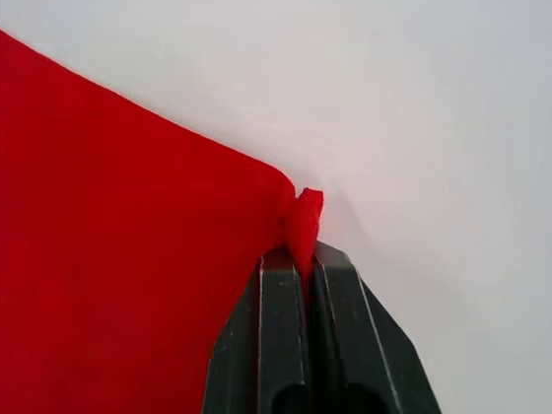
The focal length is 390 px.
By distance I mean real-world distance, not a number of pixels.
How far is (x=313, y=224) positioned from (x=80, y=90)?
0.10 meters

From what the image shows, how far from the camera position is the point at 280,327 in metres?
0.06

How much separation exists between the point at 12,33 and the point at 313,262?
6.38 inches

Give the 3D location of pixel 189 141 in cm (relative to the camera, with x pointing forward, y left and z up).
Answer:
(12.1, 2.7, 2.0)

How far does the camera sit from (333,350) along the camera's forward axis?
0.06 m

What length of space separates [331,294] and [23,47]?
0.16 m

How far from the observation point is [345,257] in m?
0.08

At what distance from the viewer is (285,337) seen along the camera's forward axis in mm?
60

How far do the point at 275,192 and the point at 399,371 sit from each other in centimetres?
6.2

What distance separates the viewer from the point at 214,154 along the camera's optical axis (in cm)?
11.8

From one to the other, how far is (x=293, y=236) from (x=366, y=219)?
0.03m

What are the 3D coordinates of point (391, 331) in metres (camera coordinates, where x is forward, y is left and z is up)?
(0.062, -0.019, -0.020)

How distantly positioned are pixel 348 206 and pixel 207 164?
1.71 inches

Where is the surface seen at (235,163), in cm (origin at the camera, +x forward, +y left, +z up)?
(11.6, 1.2, 1.3)

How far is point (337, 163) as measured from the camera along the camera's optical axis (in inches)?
4.59

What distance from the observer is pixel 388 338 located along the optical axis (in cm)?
6.1

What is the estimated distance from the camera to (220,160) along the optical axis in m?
0.12

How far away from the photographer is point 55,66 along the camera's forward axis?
14.5 cm
